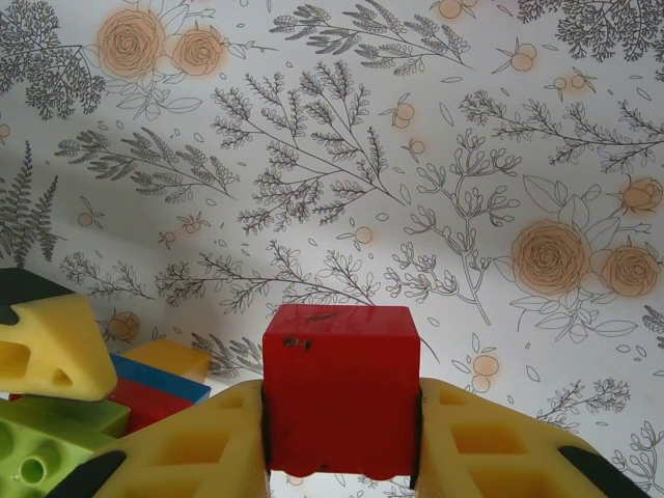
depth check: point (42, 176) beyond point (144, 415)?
Yep.
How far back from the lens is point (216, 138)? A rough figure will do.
23 centimetres.
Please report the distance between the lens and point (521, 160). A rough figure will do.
21 centimetres.
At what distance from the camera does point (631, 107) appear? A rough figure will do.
21 centimetres.
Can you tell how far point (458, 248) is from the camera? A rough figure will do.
21 centimetres.
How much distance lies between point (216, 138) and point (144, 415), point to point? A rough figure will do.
14 centimetres.
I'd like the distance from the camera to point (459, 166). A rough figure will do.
21 centimetres.
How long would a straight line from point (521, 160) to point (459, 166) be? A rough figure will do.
3 centimetres.
